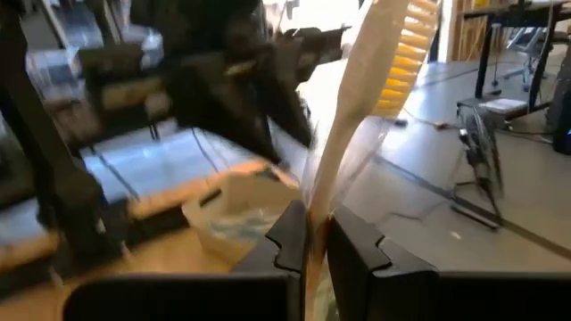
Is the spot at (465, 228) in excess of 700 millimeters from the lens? Yes
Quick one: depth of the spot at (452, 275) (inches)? 1.4 inches
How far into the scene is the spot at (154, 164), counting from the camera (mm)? 2809 millimeters
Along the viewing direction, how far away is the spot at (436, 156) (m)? 2.298 meters
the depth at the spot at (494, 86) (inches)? 130.5 inches
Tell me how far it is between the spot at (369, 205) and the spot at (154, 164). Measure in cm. 207.7 centimeters
